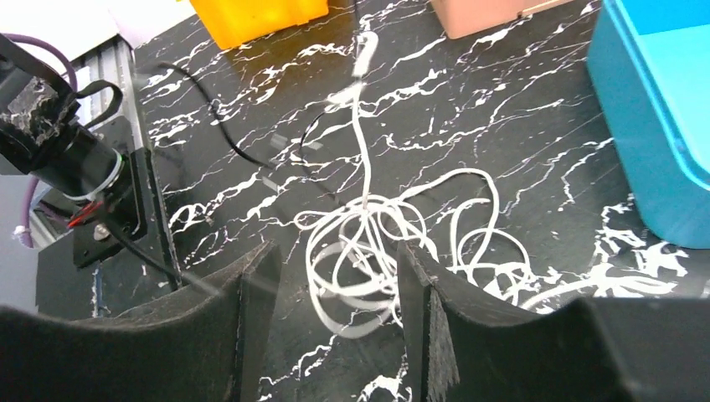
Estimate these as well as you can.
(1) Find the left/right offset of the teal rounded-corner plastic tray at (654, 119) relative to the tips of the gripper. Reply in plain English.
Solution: The horizontal offset in the image from the tool tip to the teal rounded-corner plastic tray at (654, 119) is 17.2 cm to the right.
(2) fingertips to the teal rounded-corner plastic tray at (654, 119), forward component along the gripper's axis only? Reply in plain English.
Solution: Along the gripper's pointing direction, the teal rounded-corner plastic tray at (654, 119) lies ahead of the fingertips by 7.7 cm.
